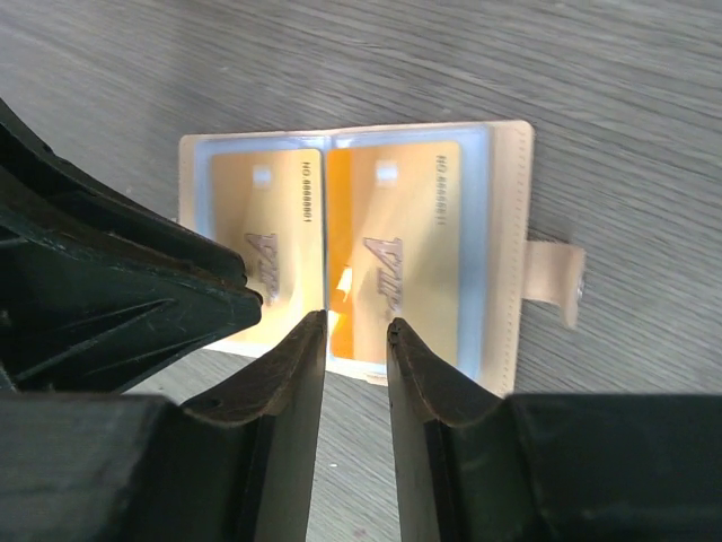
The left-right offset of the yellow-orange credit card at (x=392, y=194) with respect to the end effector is 0.5 in right.
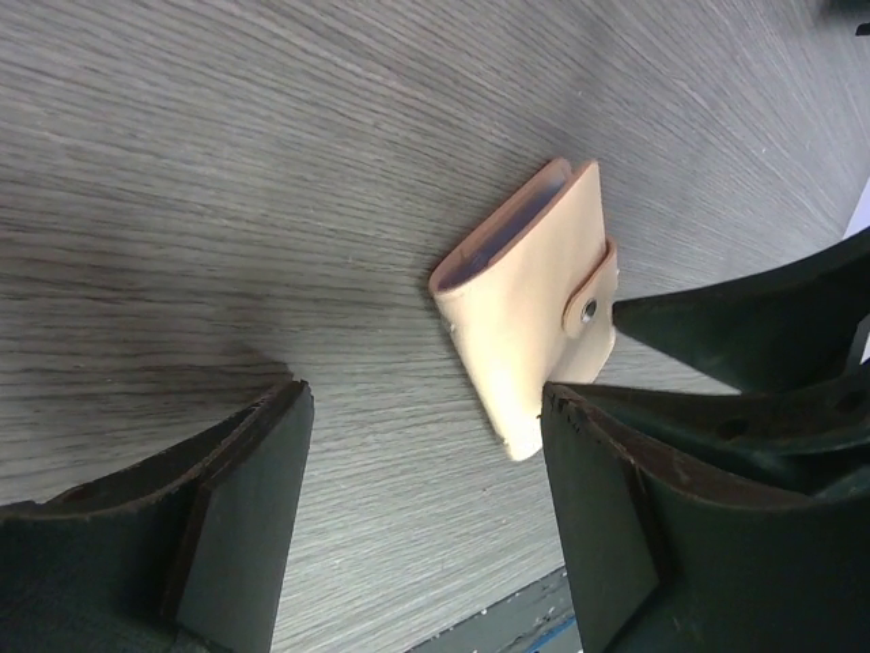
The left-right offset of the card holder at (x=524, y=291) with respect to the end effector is 1.3 in right.
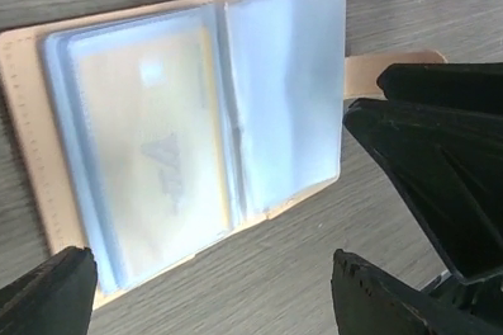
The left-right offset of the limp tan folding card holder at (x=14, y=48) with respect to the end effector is 2.3 in left.
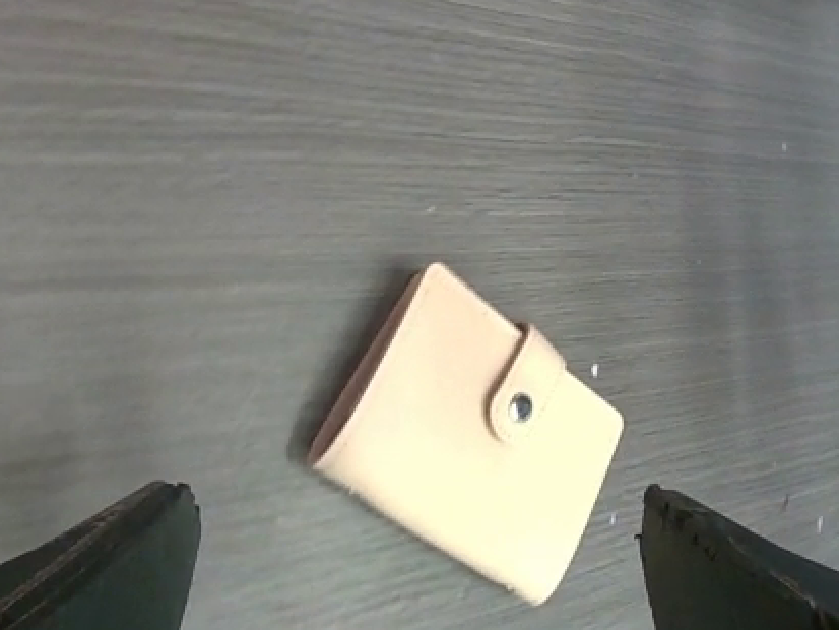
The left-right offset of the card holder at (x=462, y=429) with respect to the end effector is 0.5 in right.
